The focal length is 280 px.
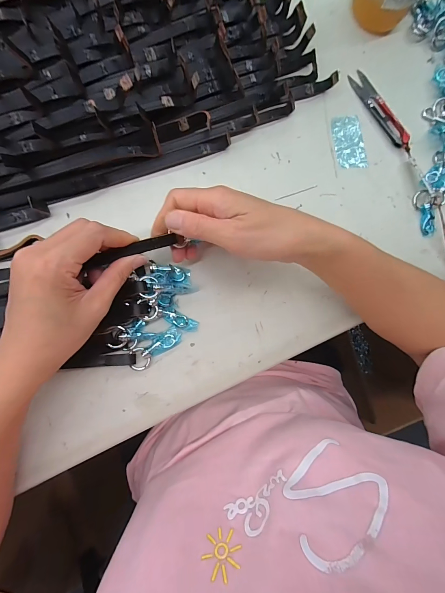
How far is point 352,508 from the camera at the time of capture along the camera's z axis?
202 mm

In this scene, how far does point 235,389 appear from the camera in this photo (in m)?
0.38

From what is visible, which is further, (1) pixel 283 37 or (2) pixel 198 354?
(1) pixel 283 37

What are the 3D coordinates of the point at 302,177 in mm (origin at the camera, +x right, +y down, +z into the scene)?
(93, -137, 328)

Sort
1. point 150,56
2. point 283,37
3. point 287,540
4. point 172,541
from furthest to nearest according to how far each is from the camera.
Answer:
point 283,37 → point 150,56 → point 172,541 → point 287,540

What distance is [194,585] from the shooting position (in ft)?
0.64

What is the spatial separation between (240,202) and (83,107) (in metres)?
0.18

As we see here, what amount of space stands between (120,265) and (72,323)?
0.199ft

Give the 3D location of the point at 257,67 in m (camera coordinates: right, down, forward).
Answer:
(0.039, -0.256, 0.318)

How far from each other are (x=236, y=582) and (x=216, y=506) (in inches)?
2.15

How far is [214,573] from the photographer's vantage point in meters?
0.20

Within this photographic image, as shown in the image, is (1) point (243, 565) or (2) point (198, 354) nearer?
(1) point (243, 565)

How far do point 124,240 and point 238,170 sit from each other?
0.528ft

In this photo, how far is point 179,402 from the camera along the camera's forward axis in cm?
29.1

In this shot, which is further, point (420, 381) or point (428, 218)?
point (428, 218)

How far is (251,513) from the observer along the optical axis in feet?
0.76

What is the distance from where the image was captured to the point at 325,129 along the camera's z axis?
336 millimetres

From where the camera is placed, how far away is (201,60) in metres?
0.30

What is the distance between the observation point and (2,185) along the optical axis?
0.27 metres

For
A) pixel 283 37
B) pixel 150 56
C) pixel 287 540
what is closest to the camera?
pixel 287 540

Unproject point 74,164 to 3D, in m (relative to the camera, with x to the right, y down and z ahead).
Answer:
(-0.151, -0.134, 0.289)

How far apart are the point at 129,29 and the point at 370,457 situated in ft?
1.52

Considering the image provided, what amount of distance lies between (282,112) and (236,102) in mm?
55
